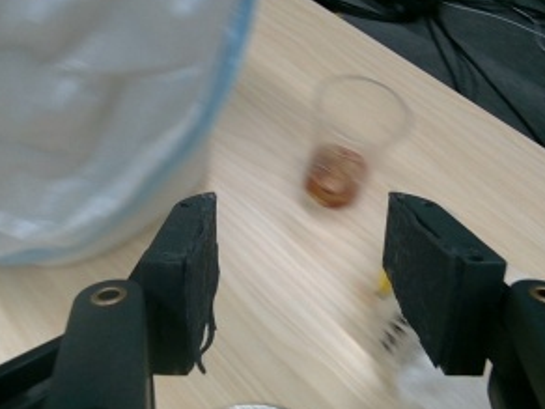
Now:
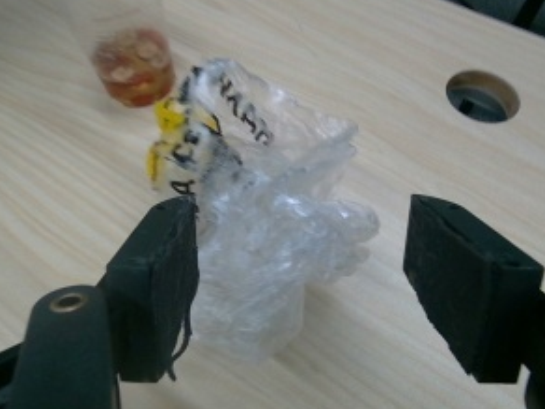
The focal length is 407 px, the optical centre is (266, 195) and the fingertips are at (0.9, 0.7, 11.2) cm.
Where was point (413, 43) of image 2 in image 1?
[543, 196]
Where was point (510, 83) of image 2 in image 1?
out of view
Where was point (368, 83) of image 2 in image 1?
[509, 224]
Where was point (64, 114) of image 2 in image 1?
[270, 200]
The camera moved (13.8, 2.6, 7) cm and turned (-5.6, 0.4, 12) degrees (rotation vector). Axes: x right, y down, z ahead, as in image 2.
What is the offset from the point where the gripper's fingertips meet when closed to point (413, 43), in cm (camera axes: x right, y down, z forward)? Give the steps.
Match in image 1: (543, 196)
Lens distortion: small
Corrected for the turn = (543, 196) rotated by (5.6, -0.4, -12) degrees = (532, 99)
Disparity in x = 532 − 413 = 119 px
Pixels from centre = 532 − 266 = 266 px
Depth = (focal length × move right − pixels from centre × move ahead) / disparity = (407 × 13.8 − 266 × 7) / 119 = (5616.6 − 1862) / 119 = 3754.6 / 119 = 31.6 cm
Right of the camera = (x − centre x) × depth / focal length = (413 − 266) × 31.6 / 407 = 11.4 cm
Down from the camera = (y − centre y) × depth / focal length = (43 − 195) × 31.6 / 407 = -11.8 cm
Offset = (right, down, depth) − fingertips = (11.4, -11.8, 31.6) − (0.9, 0.7, 11.2) = (10.5, -12.5, 20.4) cm
Would closing now pinch that exact spot? no
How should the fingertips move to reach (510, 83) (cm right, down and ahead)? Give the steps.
Match in image 1: out of view, so can't triangulate
Depth by eye ≈ 28.9 cm
Right of the camera ≈ 17.5 cm
Down from the camera ≈ -8.1 cm
Offset = (right, down, depth) − fingertips = (17.5, -8.1, 28.9) − (0.9, 0.7, 11.2) = (16.6, -8.8, 17.7) cm
Would closing now pinch that exact spot? no
